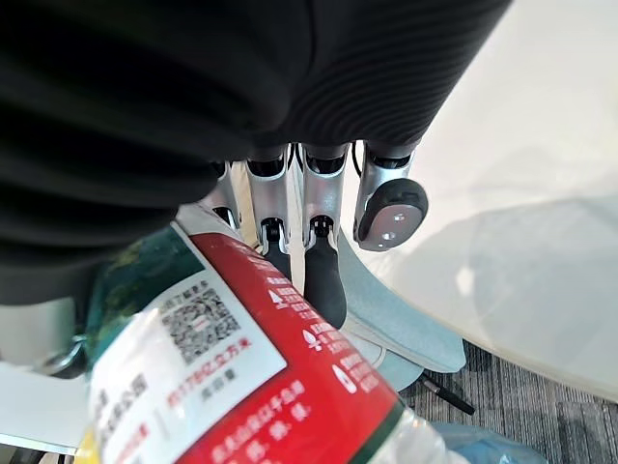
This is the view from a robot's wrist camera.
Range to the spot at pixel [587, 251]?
13.7 cm
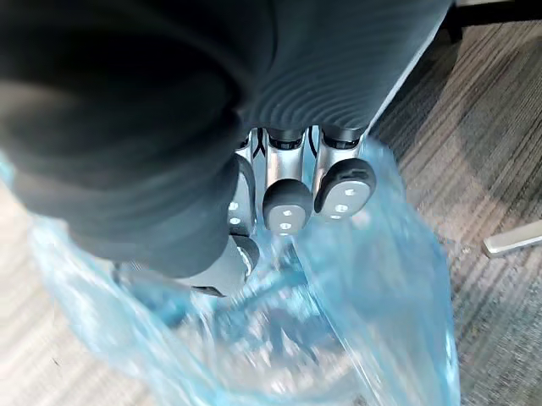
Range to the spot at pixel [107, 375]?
42.6 cm
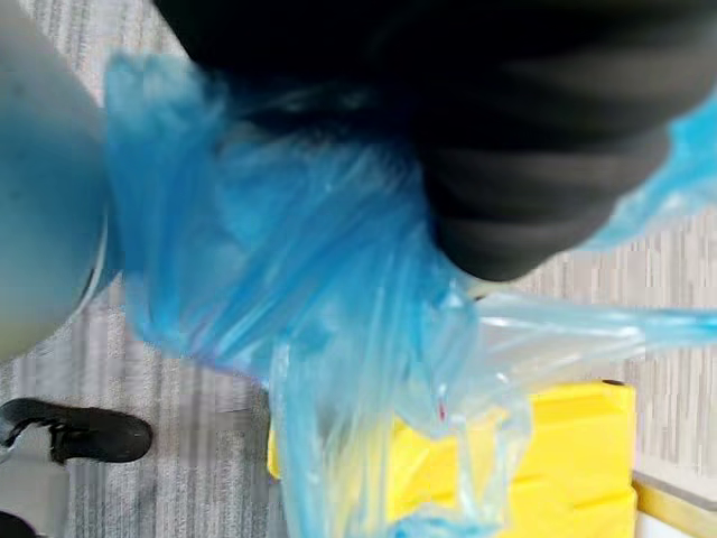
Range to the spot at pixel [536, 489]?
28.2 cm
